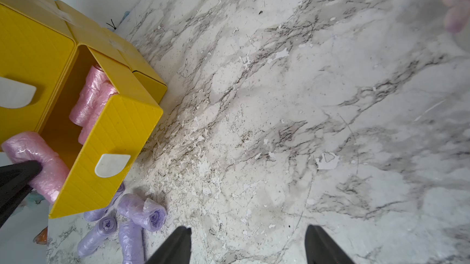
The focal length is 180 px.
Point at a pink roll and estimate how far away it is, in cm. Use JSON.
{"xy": [32, 143], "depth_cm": 23.3}
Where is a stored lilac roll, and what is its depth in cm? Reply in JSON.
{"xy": [105, 228], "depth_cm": 36.9}
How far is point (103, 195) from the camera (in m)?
0.268
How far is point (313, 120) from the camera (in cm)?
23.0
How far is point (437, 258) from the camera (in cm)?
16.0
